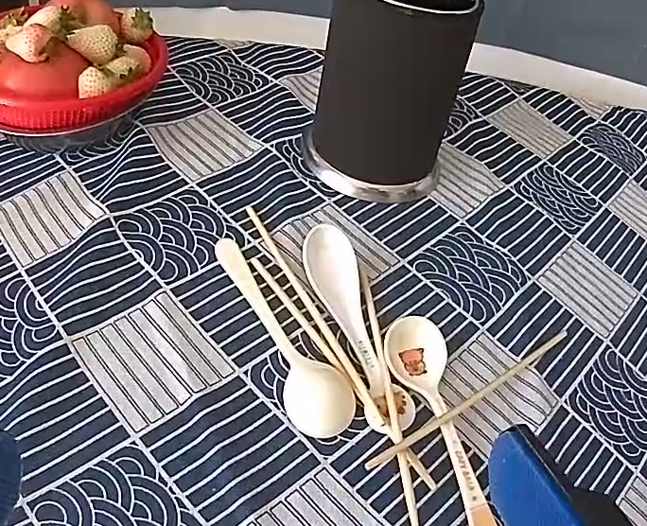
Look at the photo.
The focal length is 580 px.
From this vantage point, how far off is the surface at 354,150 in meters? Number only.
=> 0.432
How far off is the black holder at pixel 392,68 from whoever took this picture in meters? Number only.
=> 0.373
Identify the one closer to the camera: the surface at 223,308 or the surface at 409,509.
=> surface at 409,509
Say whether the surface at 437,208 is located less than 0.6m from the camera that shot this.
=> Yes.
